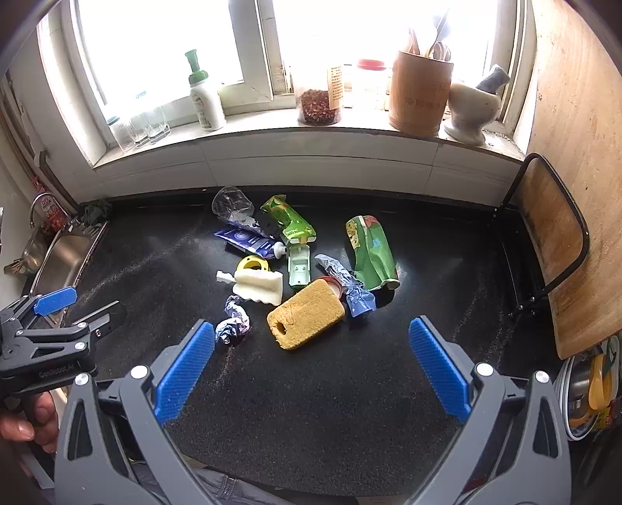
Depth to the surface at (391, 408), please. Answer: 27.0 cm.
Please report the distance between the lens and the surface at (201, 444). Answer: 24.5 cm.
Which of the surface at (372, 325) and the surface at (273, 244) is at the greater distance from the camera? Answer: The surface at (273, 244).
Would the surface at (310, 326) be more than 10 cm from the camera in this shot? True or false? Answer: True.
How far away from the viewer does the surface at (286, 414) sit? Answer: 27.7 cm.
